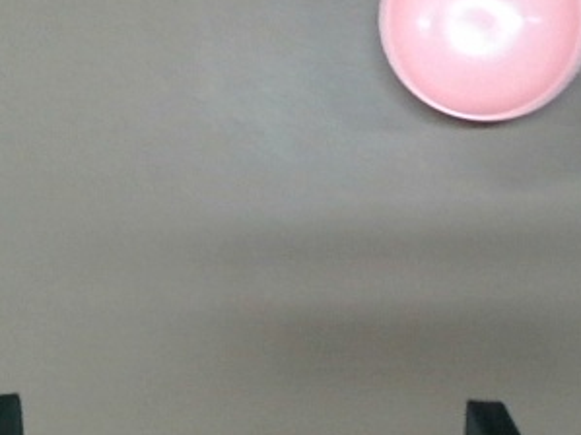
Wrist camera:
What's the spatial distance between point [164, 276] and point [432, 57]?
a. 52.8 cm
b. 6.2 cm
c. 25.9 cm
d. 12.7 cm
c
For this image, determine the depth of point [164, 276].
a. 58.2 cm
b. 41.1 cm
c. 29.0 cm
a
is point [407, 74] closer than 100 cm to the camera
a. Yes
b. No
a
